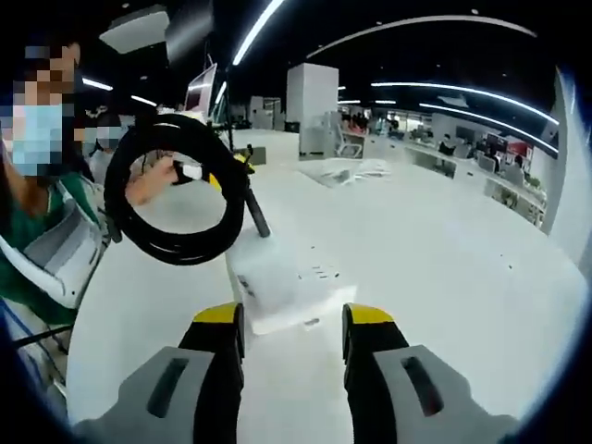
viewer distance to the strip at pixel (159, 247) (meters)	0.11
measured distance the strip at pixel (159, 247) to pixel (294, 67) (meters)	5.30
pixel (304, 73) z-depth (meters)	3.57
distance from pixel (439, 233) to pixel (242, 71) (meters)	5.41
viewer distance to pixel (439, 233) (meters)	0.29
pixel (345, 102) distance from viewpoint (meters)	4.48
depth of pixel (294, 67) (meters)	3.75
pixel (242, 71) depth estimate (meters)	3.76
